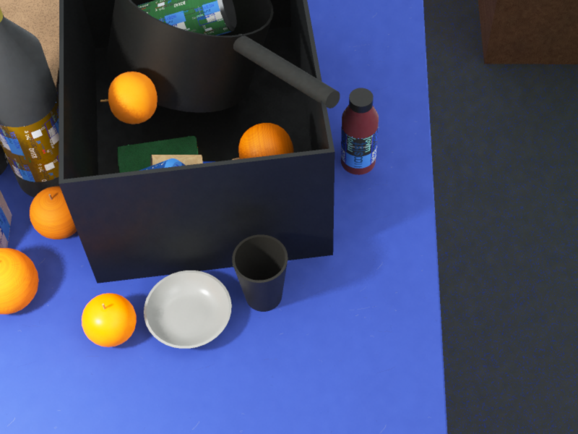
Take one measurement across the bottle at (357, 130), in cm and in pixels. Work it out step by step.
True size ~ 4.5 cm
Edge pixels: (342, 130), (377, 132)
Size in the image = sqrt((377 - 342)**2 + (132 - 130)**2) = 35 px
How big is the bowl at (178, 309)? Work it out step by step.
True size ~ 10.5 cm
Edge pixels: (144, 309), (230, 309)
Size in the image = 230 - 144 = 86 px
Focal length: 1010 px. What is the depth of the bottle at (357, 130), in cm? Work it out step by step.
Distance = focal length * true size / size in the image = 1010 * 4.5 / 35 = 129.9 cm
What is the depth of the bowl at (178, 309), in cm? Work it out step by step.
Distance = focal length * true size / size in the image = 1010 * 10.5 / 86 = 123.3 cm
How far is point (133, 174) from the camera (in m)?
1.093
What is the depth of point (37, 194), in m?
1.338
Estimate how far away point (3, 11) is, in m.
1.449
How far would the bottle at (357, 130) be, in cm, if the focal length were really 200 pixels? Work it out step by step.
Distance = focal length * true size / size in the image = 200 * 4.5 / 35 = 25.7 cm
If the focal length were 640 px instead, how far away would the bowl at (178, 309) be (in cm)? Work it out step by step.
Distance = focal length * true size / size in the image = 640 * 10.5 / 86 = 78.1 cm
